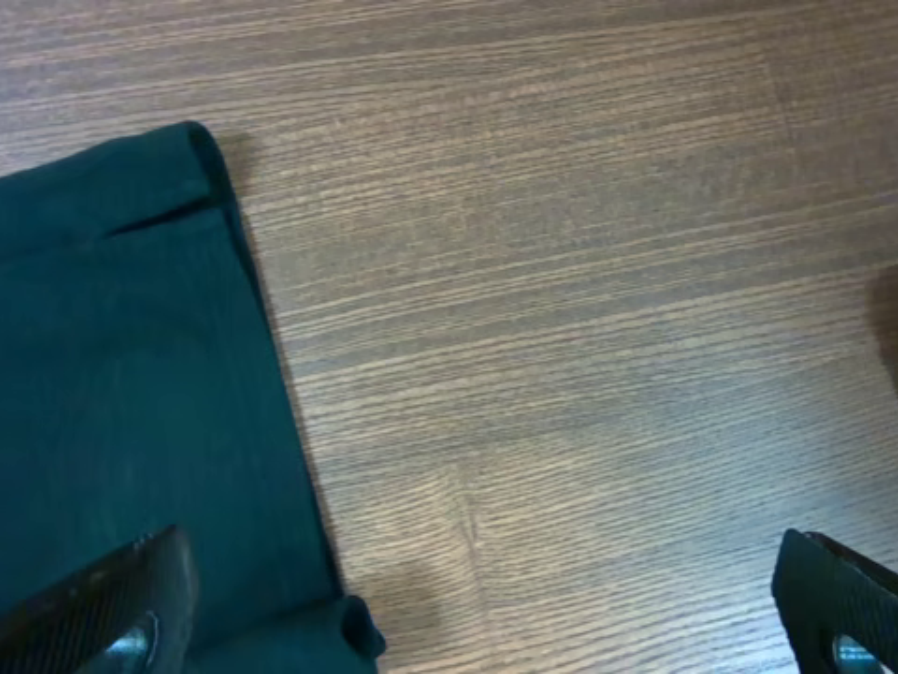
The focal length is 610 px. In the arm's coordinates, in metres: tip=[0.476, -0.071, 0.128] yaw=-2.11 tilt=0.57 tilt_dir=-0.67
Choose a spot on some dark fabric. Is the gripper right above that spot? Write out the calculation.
Dark fabric: at (100, 418)
Where the gripper would land: (469, 477)
Gap right in the image ≈ -0.138 m
Gap up in the image ≈ 0.021 m
Image right, in the arm's axes = (cos(yaw), sin(yaw)) = (cos(-2.11), sin(-2.11)) = (-0.513, -0.858)
Image up, in the arm's axes = (-sin(yaw), cos(yaw)) = (0.858, -0.513)
Move = gap right · image right + gap up · image up = -0.138 · (-0.513, -0.858) + 0.021 · (0.858, -0.513) = (0.089, 0.108) m
Target = tip + move = (0.476, -0.071) + (0.089, 0.108) = (0.565, 0.037) m
Length of the move = √(0.089² + 0.108²) = 0.140 m
Lined up (within 0.02 m)? 0.140 ≥ 0.02, so no
